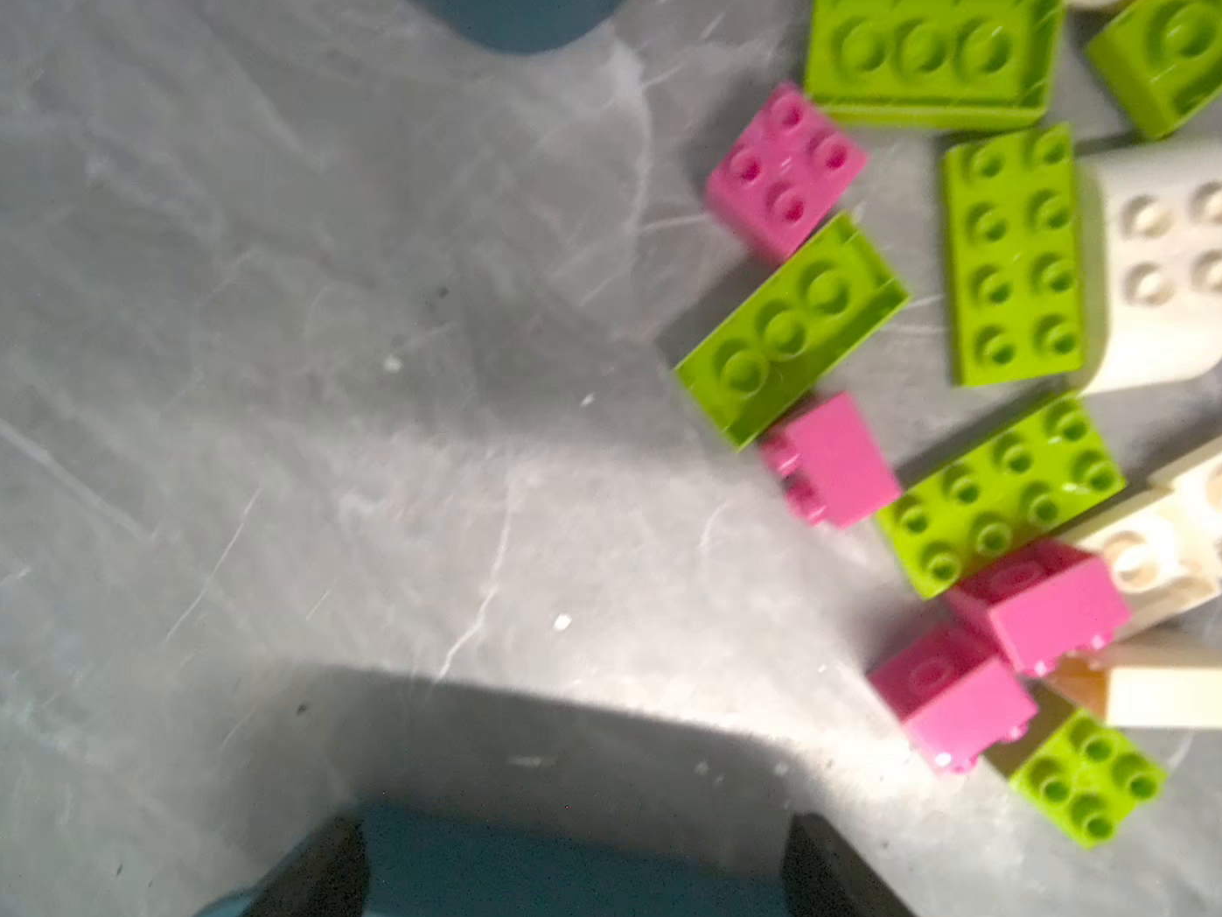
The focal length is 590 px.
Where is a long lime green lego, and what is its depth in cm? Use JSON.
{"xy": [833, 296], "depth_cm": 17.4}
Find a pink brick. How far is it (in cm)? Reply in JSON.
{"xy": [792, 164], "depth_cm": 16.4}
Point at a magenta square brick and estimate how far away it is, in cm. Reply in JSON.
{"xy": [1043, 602], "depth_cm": 15.9}
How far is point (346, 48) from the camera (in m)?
0.193
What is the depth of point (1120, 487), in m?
0.172
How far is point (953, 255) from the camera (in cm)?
17.1
